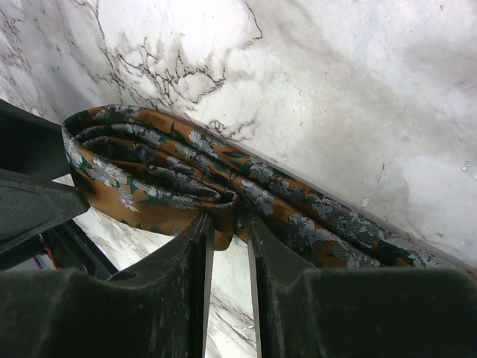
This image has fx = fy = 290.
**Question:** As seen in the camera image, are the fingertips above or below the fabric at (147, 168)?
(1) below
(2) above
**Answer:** 1

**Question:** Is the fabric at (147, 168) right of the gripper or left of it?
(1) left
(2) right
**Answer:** 1

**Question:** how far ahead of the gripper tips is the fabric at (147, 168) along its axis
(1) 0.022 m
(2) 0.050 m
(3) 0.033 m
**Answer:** 1

